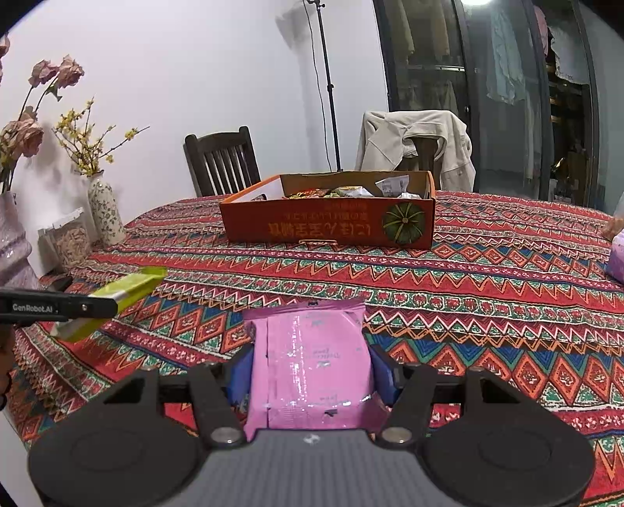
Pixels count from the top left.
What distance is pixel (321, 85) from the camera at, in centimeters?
165.8
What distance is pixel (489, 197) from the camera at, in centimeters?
55.7
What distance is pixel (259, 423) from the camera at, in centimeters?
10.0
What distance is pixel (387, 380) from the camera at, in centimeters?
9.7
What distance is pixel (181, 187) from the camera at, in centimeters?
94.1
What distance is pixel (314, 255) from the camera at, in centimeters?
38.4
